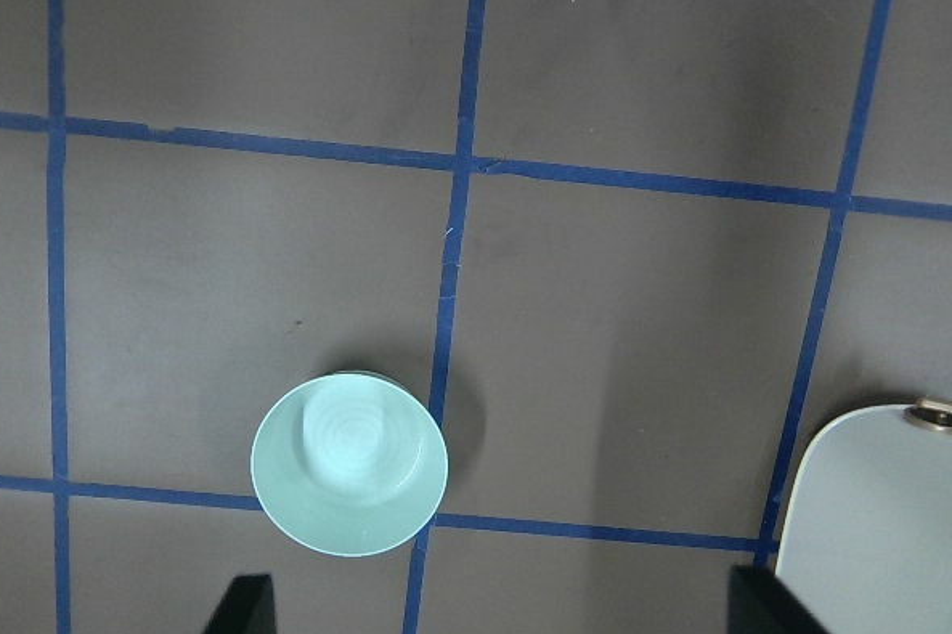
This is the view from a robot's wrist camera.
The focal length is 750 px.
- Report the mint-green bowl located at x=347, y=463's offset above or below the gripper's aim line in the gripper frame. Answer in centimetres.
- In gripper coordinates, the vertical correction needed to align with the mint-green bowl located at x=347, y=463 is 7.7 cm down.
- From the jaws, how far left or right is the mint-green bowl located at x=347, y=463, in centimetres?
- 7.6 cm to the left to line up with the mint-green bowl located at x=347, y=463.
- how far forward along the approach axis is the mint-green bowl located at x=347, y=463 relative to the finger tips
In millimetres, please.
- 333 mm from the fingertips.
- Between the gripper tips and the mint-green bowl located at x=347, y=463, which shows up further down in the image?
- The gripper tips are further down in the image.
